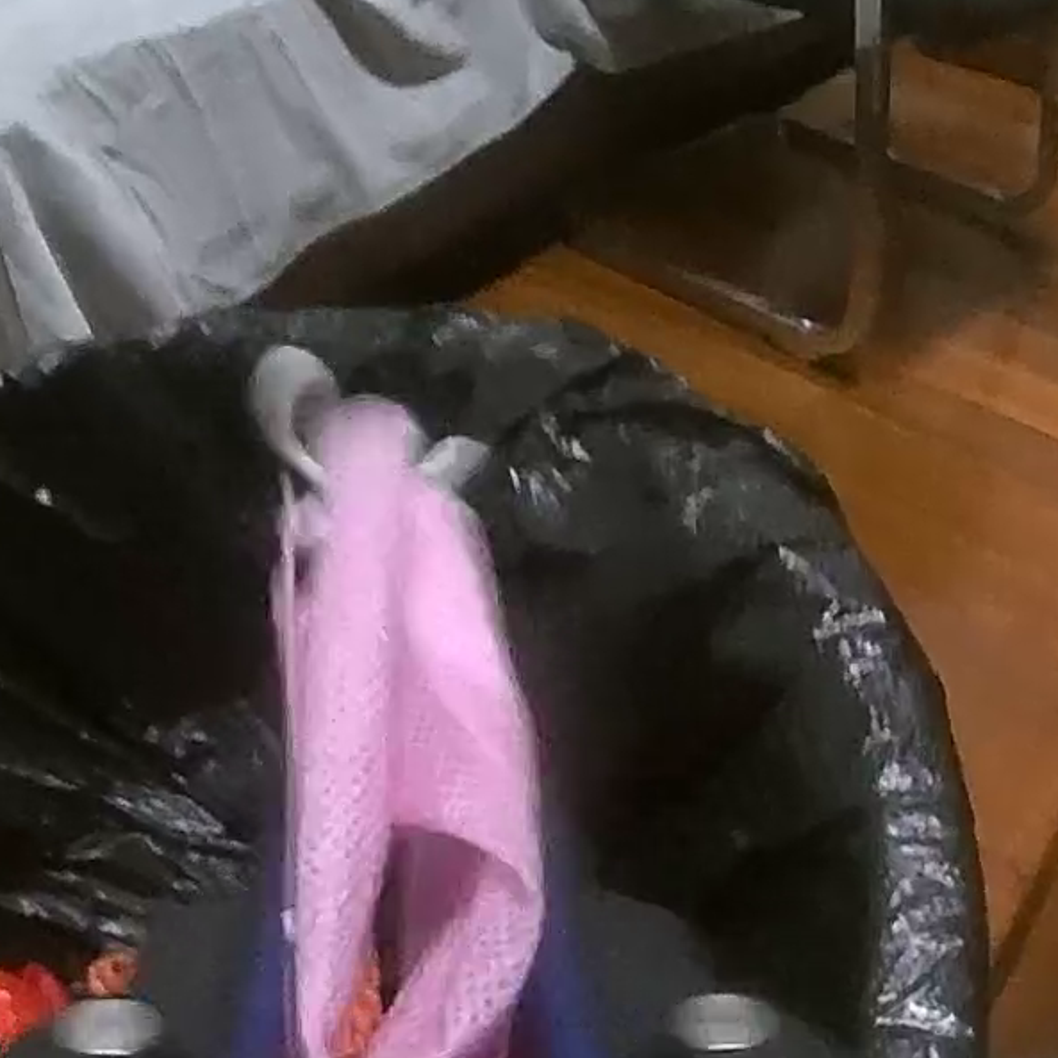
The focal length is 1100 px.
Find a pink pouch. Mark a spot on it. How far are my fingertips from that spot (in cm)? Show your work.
Where the fingertips would meet: at (418, 838), depth ≈ 12.9 cm
Pink pouch: at (402, 750), depth ≈ 10.0 cm
Forward = object depth − fingertip depth = 10.0 − 12.9 = -2.9 cm
Right of the fingertips ≈ -0.2 cm
Down from the fingertips ≈ -1.7 cm
Straight-line distance = √(forward² + right² + down²) = √((-2.9)² + (-0.2)² + (-1.7)²) = 3.4 cm
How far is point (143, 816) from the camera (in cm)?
34.2
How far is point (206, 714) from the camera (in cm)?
35.1
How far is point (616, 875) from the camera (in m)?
0.23
